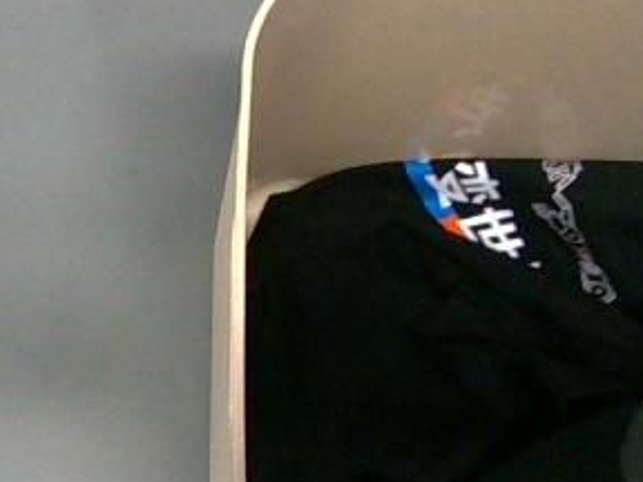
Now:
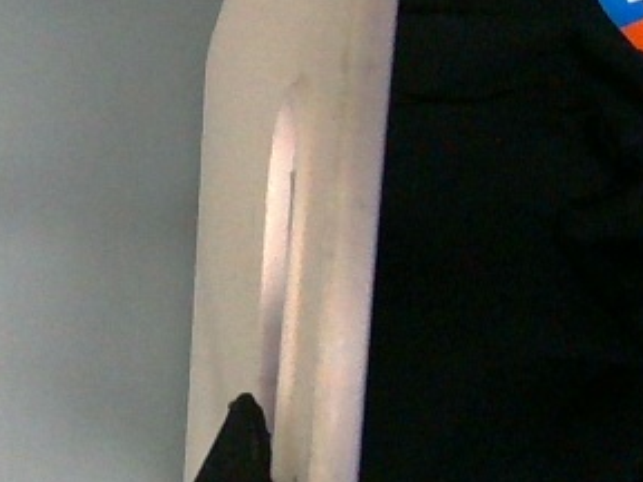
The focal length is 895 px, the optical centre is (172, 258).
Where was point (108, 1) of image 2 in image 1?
[158, 239]
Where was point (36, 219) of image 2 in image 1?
[118, 361]
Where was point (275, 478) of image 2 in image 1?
on the gripper
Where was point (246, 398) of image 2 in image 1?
on the gripper
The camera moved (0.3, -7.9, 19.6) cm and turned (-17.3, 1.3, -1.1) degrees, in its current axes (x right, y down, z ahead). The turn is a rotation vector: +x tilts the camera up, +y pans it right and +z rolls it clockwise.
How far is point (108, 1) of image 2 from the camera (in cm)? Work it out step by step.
Same point in image 1: (158, 239)
Lens distortion: small
With the camera's turn undone = (158, 239) rotated by (17.3, -1.3, 1.1) degrees = (139, -42)
Disparity in y = -42 - 1 = -43 px
Pixels from centre = -42 - 258 = -300 px
Depth = (focal length × move down - pixels from centre × move ahead) / disparity = (895 × (-7.9) - (-300) × 19.6) / (-43) = (-7070.5 - (-5880)) / (-43) = -1190.5 / (-43) = 27.7 cm
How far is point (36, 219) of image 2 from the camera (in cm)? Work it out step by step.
Same point in image 1: (118, 361)
Lens distortion: small
With the camera's turn undone = (118, 361) rotated by (17.3, -1.3, 1.1) degrees = (97, 87)
Disparity in y = 87 - 219 = -132 px
Pixels from centre = 87 - 258 = -171 px
Depth = (focal length × move down - pixels from centre × move ahead) / disparity = (895 × (-7.9) - (-171) × 19.6) / (-132) = (-7070.5 - (-3351.6)) / (-132) = -3718.9 / (-132) = 28.2 cm
